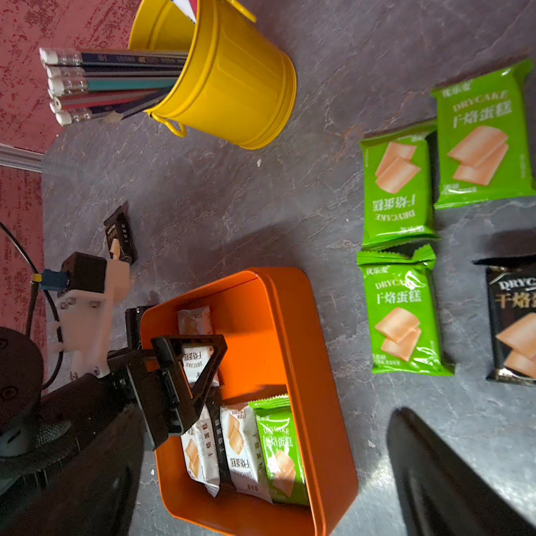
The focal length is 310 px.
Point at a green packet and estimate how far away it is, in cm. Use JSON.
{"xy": [482, 128], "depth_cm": 18.5}
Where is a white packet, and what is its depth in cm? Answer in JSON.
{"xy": [244, 451], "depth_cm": 28.9}
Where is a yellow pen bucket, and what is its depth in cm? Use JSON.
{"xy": [231, 97], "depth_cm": 24.5}
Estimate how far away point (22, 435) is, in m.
0.14
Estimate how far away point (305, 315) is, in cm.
25.4
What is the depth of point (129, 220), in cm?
48.1
